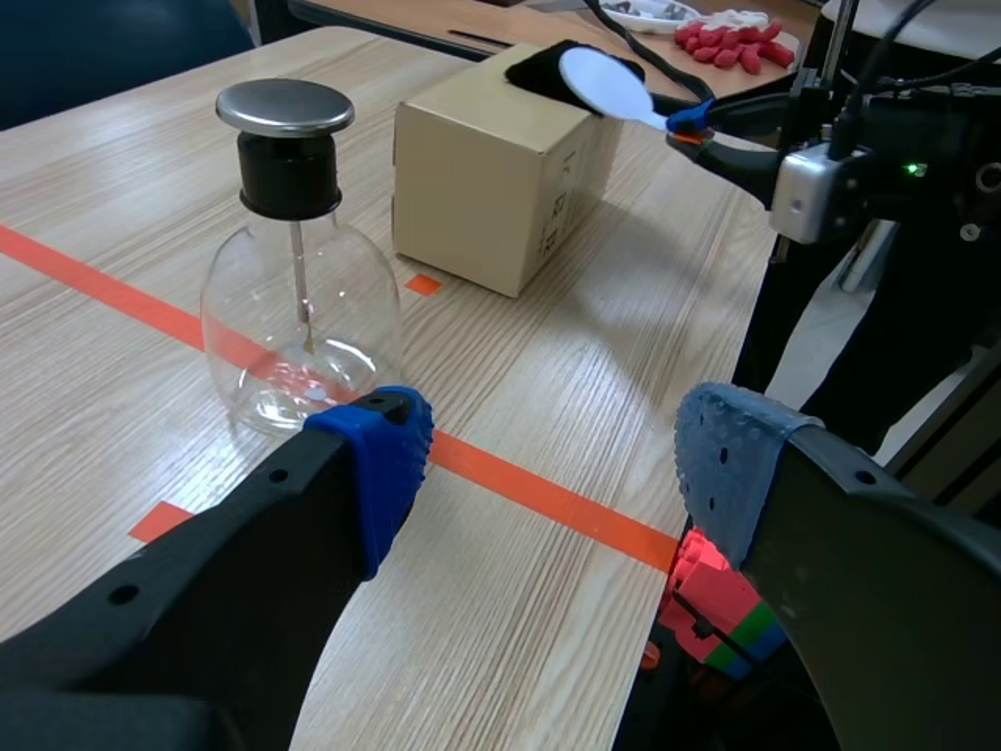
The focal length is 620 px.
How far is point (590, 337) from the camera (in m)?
0.395
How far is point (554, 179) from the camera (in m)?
0.379
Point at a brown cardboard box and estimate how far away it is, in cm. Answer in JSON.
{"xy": [502, 165], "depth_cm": 35.6}
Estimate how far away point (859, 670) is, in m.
0.087
